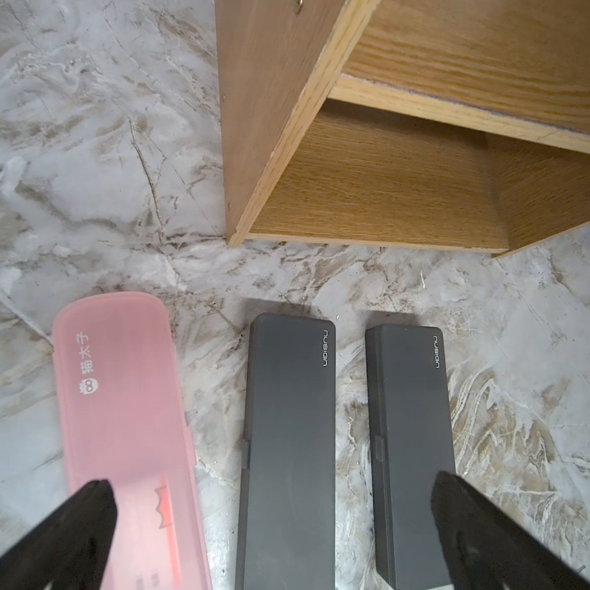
Q: Sideways distance, fingertips to the black case seen at (x=409, y=404)?
A: right: 114 mm
Q: How far left or right of the fingertips is the pink case seen at (x=127, y=435)?
A: left: 96 mm
Q: In the direction the gripper is pointing, how far off is the black case seen at (x=409, y=404)?
A: about 152 mm
